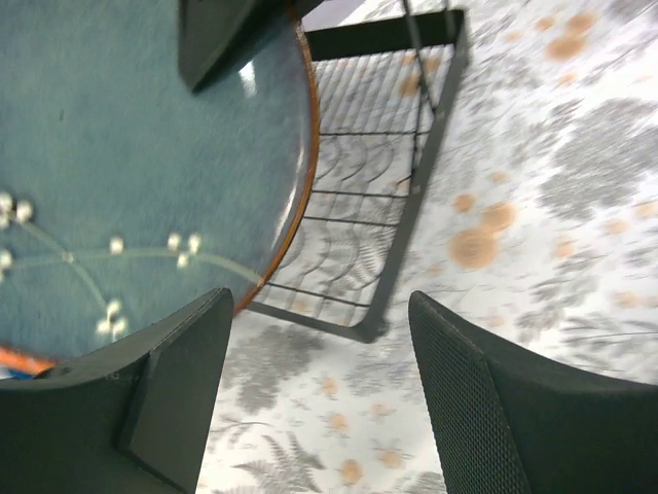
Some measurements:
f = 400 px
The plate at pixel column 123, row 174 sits 0.18 meters from the camera.
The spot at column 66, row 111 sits 0.18 meters from the camera.
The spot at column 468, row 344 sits 0.09 meters from the camera.
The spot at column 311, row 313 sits 0.44 meters from the camera.
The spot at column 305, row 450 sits 0.37 meters from the camera.
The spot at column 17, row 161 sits 0.18 meters from the camera.
